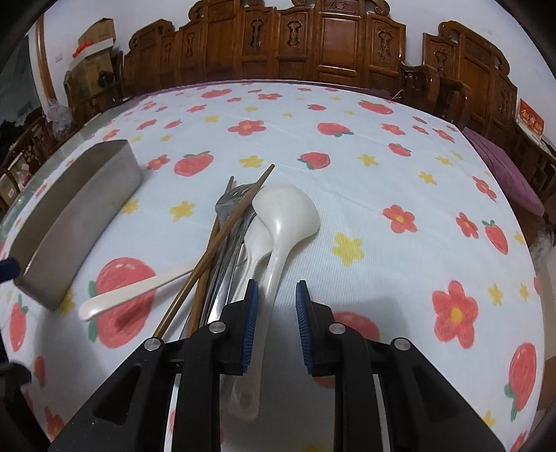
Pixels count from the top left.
the white spoon at (139, 290) or point (290, 274) nearer to camera
Use a full sentence. From the camera's viewpoint, the closer of the white spoon at (139, 290) and point (290, 274) is the white spoon at (139, 290).
Verify: the metal fork at (231, 202) has smaller depth from the camera than point (347, 143). Reply YES or NO. YES.
The white ladle at (285, 216) — depth in centimeters? Use a full sentence. The estimated depth of the white ladle at (285, 216) from the camera is 14.5 centimetres.
Let me know the depth of point (153, 218). Answer in centimeters. Use a full sentence. The picture puts point (153, 218) at a depth of 18.0 centimetres.
Guess how far point (108, 127) is from the lens. Answer in centimeters. Use a full sentence. Looking through the camera, point (108, 127) is about 42.5 centimetres away.
the depth at point (449, 151) in centimeters? Use a full sentence. Point (449, 151) appears at a camera distance of 26.4 centimetres.
From where this photo was taken, how far away is point (212, 175) in centimeters? Use a full sentence. The range from the camera to point (212, 175) is 21.4 centimetres.
Are the camera and point (316, 97) separated by more than 20 centimetres? Reply YES or NO. YES.
